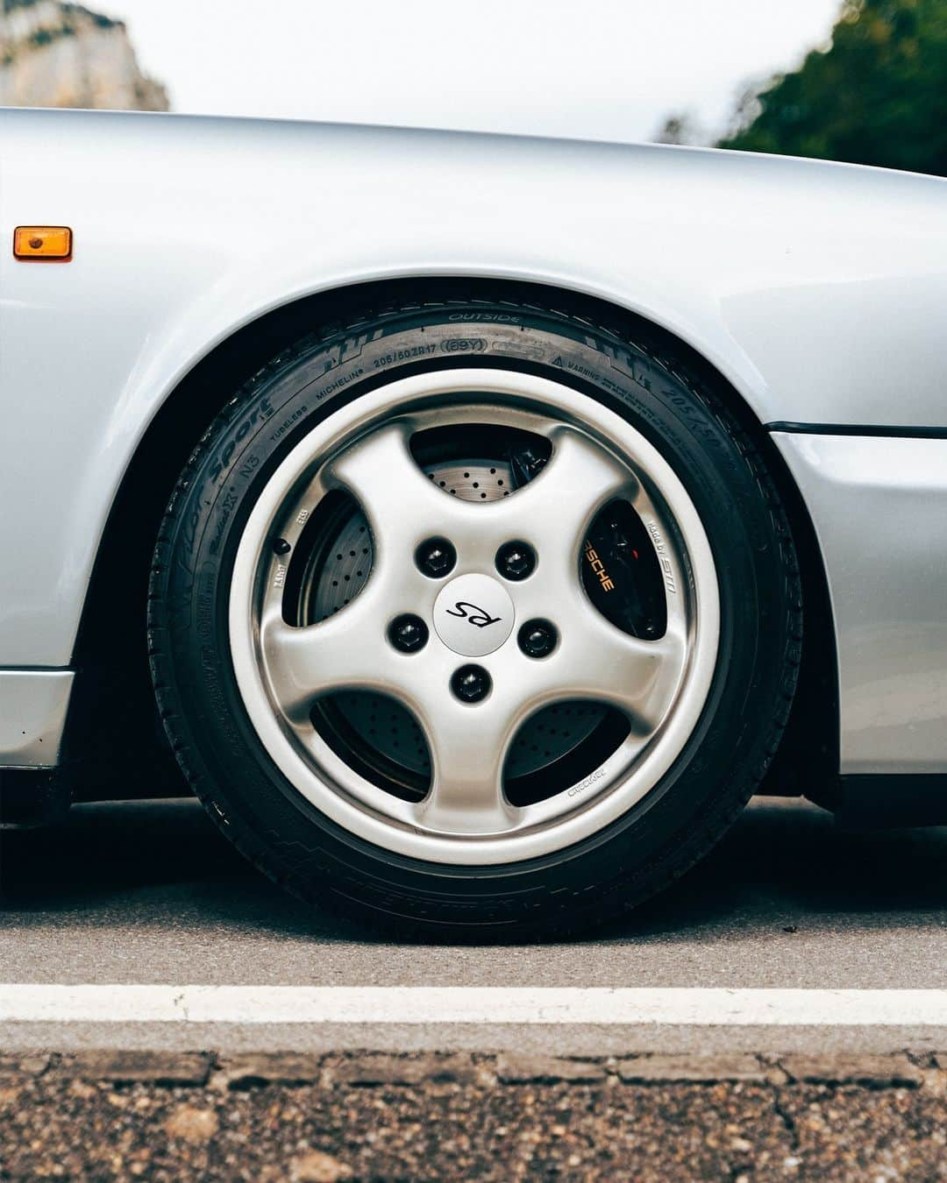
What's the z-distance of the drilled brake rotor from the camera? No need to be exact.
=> 197 centimetres.
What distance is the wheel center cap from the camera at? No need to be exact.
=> 191 centimetres.
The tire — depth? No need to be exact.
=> 192 centimetres.
